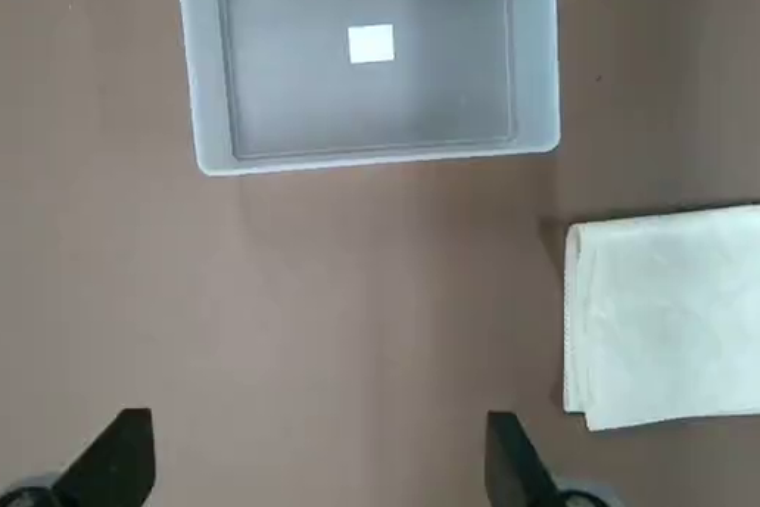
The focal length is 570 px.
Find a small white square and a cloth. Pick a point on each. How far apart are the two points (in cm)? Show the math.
Small white square: pixel (370, 42), depth ≈ 59.1 cm
Cloth: pixel (694, 308), depth ≈ 60.9 cm
Difference across the image ≈ 44.6 cm
Depth difference = 60.9 - 59.1 = 1.8 cm
Total distance = sqrt(difference across the image^2 + depth difference^2) = sqrt(44.6^2 + 1.8^2) = 44.6 cm
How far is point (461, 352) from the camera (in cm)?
63.1
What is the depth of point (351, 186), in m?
0.608
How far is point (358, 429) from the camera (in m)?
0.642
